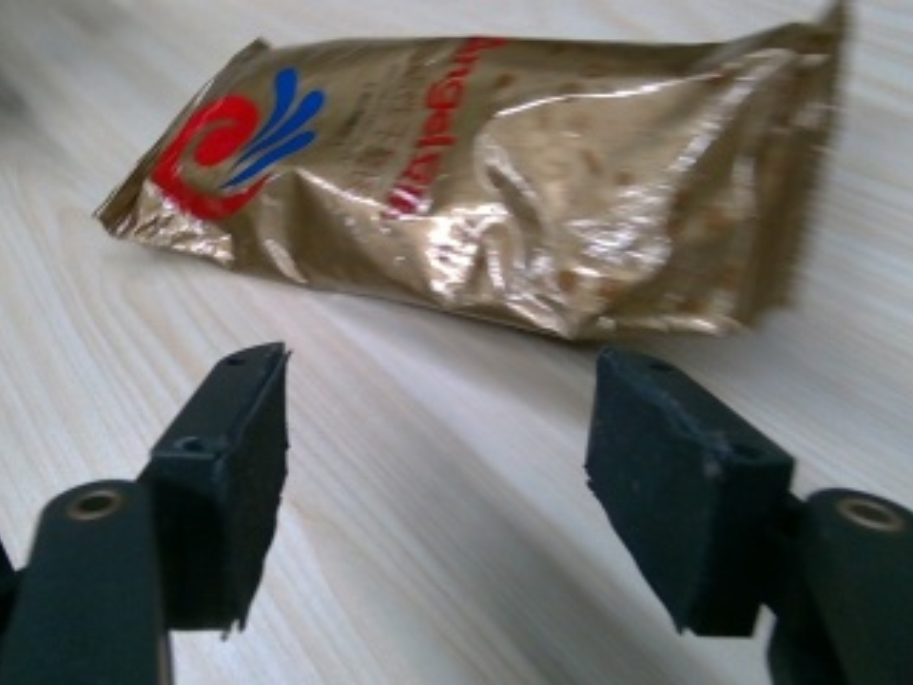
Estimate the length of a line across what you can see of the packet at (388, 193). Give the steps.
Actual span ≈ 19.4 cm
Endpoints: (95, 214), (818, 164)
Span in the image = sqrt((818 - 95)^2 + (214 - 164)^2) = 725 px
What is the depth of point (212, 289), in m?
0.19
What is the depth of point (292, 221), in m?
0.17
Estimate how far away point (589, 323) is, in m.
0.13
